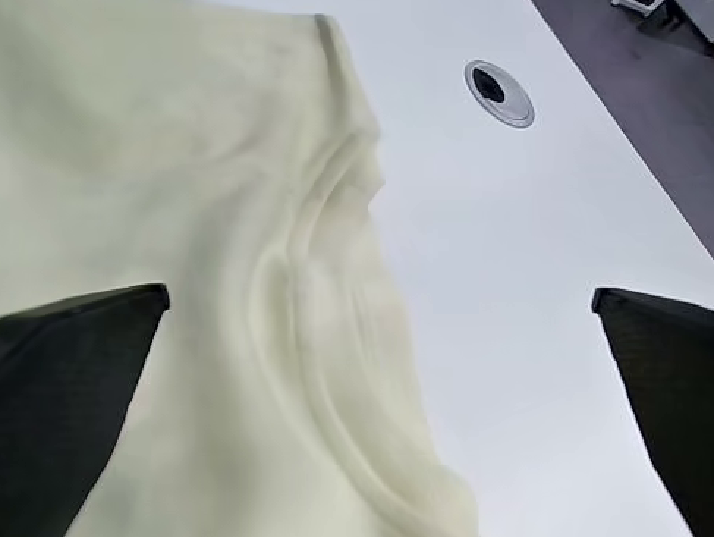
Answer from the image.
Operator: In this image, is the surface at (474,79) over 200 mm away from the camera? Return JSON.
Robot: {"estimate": true}
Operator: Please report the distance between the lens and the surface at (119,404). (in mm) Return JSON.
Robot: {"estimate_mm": 89}
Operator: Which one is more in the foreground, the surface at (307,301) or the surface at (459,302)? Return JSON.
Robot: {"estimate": "surface at (307,301)"}
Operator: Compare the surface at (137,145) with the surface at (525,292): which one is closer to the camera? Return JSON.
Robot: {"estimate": "surface at (137,145)"}
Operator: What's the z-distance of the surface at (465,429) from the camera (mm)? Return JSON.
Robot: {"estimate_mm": 170}
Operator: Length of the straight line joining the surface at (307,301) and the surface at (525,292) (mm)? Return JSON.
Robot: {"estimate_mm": 124}
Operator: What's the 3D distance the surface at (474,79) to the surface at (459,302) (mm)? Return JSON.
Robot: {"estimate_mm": 184}
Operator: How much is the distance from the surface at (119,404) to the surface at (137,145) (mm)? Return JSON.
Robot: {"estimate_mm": 107}
